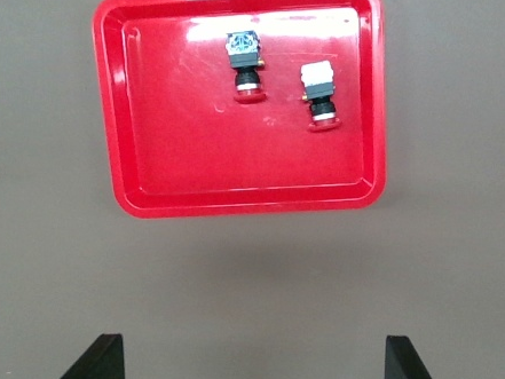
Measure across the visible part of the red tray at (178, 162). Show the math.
True span ≈ 33.2 cm
Edges: (102, 106), (384, 92)
Apparent span = √((384 − 102)² + (106 − 92)²) = 282 px
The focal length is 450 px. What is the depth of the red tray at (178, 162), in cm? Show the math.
Distance = focal length × true span / apparent span = 450 × 33.2 / 282 = 53.0 cm
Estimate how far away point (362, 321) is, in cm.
59.9
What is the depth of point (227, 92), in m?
0.545
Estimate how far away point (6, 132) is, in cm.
56.1
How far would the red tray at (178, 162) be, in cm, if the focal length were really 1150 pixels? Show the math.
Distance = focal length × true span / apparent span = 1150 × 33.2 / 282 = 135.4 cm
